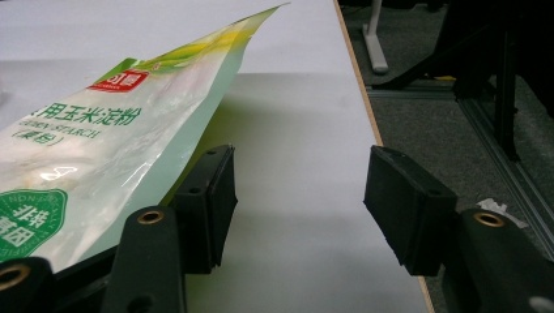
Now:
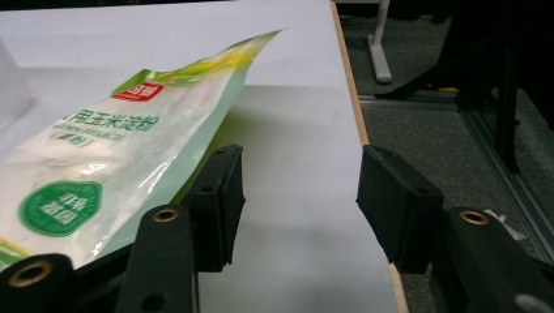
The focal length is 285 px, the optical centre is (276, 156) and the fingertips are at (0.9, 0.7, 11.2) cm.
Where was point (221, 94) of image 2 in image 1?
[214, 79]
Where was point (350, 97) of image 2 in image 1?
[358, 84]
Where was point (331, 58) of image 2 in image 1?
[334, 42]
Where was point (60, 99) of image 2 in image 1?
[36, 94]
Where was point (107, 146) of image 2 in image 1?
[80, 145]
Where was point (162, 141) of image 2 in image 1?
[144, 137]
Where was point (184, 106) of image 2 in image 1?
[171, 94]
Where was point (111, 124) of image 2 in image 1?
[86, 119]
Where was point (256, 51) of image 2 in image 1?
[254, 28]
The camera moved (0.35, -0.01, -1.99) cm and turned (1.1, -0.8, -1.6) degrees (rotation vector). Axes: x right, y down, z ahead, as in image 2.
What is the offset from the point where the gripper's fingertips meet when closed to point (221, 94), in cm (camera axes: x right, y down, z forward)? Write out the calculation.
Match in image 1: (214, 79)
Lens distortion: small
Without the rotation = (214, 79) rotated by (-1.1, 0.8, 1.6) degrees = (221, 83)
Parallax in y = 83 − 94 = -11 px
Pixels from centre = 83 − 156 = -73 px
Depth = (focal length × move down − pixels from centre × move ahead) / parallax = (285 × (-0.01) − (-73) × (-1.99)) / (-11) = (-2.85 − 145.27) / (-11) = -148.12 / (-11) = 13.5 cm
Right of the camera = (x − centre x) × depth / focal length = (221 − 276) × 13.5 / 285 = -2.6 cm
Down from the camera = (y − centre y) × depth / focal length = (94 − 156) × 13.5 / 285 = -2.9 cm
From the fingertips = (right, down, depth) − fingertips = (-2.6, -2.9, 13.5) − (0.9, 0.7, 11.2) = (-3.5, -3.6, 2.3) cm
Would the fingertips close on that exact spot? no
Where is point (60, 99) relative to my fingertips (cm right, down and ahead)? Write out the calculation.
Match in image 1: (36, 94)
Lens distortion: small
Without the rotation = (36, 94) rotated by (-1.1, 0.8, 1.6) degrees = (45, 94)
Parallax in x = 45 − 60 = -15 px
Pixels from centre = 45 − 276 = -231 px
Depth = (focal length × move right − pixels from centre × move ahead) / parallax = (285 × 0.35 − (-231) × (-1.99)) / (-15) = (99.75 − 459.69) / (-15) = -359.94 / (-15) = 24.0 cm
Right of the camera ≈ -18.4 cm
Down from the camera ≈ -4.8 cm
From the fingertips = (right, down, depth) − fingertips = (-18.4, -4.8, 24.0) − (0.9, 0.7, 11.2) = (-19.3, -5.5, 12.8) cm
Would the fingertips close on that exact spot? no
